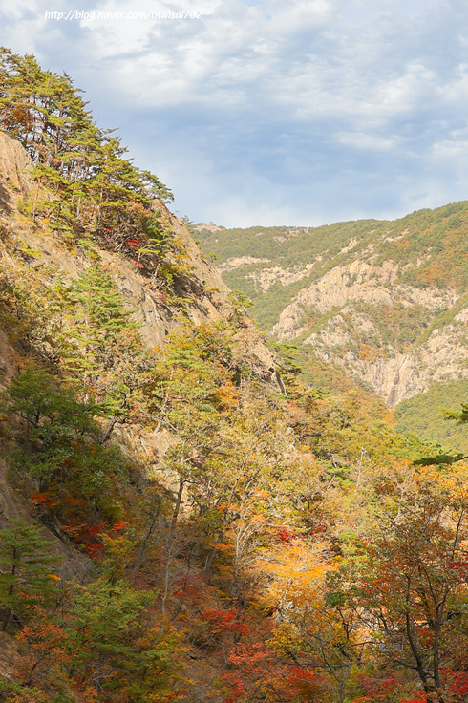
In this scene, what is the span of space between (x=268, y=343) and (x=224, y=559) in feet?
99.6

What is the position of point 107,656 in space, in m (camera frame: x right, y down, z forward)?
(-4.07, 9.74, 21.89)

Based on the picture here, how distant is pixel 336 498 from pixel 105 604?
66.5 feet

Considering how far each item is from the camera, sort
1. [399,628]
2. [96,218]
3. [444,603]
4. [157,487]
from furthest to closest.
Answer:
[96,218]
[157,487]
[399,628]
[444,603]

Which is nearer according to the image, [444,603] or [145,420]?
[444,603]

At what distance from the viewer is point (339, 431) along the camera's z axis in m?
51.4

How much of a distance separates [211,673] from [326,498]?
575 inches

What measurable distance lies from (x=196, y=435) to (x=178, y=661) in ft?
37.3

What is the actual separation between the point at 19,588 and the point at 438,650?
11673 millimetres

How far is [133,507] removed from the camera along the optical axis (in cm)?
3067

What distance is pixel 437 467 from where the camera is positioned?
42.7 metres

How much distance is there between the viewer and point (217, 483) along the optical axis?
32.8 metres

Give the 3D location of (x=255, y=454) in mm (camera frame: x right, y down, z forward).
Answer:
(1023, 4890, 33380)

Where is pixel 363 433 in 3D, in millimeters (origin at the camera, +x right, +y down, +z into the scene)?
(9477, 6037, 51607)

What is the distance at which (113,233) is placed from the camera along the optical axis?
47.7 metres

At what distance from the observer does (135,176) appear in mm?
49313

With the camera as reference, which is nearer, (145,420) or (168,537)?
(168,537)

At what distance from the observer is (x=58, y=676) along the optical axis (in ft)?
62.2

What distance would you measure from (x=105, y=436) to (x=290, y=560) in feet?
33.2

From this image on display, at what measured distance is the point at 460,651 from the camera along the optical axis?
1848 cm

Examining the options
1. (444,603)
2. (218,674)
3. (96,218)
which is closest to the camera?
(444,603)

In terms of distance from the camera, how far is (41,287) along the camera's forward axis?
35.1 meters

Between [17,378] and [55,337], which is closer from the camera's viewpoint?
[17,378]
